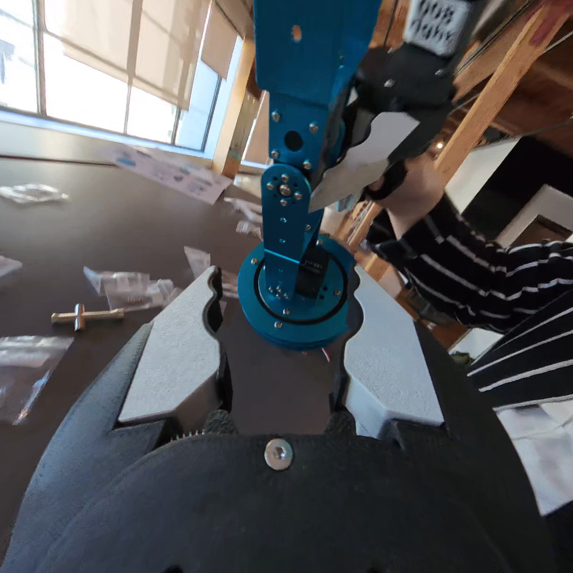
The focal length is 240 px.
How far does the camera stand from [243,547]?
3.9cm

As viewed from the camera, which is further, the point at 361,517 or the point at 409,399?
the point at 409,399

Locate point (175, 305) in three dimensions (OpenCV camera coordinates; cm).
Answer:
(-4.6, 0.8, 9.9)

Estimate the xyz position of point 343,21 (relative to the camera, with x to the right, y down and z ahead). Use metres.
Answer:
(0.016, -0.073, 0.066)

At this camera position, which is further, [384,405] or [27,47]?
[27,47]

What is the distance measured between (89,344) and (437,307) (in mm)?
423

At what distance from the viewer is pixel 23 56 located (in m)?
2.562

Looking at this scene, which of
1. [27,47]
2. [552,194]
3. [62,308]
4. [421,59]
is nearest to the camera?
[421,59]

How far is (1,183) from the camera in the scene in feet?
0.998

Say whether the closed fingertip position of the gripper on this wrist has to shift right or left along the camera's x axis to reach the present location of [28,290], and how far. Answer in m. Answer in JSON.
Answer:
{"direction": "left", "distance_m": 0.216}

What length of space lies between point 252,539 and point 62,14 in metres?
4.727

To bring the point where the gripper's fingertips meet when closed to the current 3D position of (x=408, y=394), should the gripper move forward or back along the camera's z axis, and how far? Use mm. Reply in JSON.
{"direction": "back", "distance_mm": 88}

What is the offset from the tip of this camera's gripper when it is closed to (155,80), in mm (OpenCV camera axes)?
(-2181, -3408, 3845)

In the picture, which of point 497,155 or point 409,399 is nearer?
point 409,399

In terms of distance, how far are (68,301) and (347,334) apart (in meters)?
0.311

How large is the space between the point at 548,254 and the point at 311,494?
439mm

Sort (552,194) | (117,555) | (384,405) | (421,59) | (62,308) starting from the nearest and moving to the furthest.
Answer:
(117,555)
(384,405)
(421,59)
(62,308)
(552,194)

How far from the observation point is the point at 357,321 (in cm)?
9.6

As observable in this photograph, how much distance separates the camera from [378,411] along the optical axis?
0.062 meters

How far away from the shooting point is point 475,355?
8.620 feet

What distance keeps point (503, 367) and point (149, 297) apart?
0.387 meters

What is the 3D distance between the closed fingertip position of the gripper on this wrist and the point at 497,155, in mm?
5836

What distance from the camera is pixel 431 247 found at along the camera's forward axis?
0.973ft

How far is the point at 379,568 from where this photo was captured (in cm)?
3.7

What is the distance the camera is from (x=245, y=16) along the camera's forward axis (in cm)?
443.4

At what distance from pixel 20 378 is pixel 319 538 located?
0.654 ft

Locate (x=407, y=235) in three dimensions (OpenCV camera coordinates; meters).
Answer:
(0.145, -0.061, 0.289)
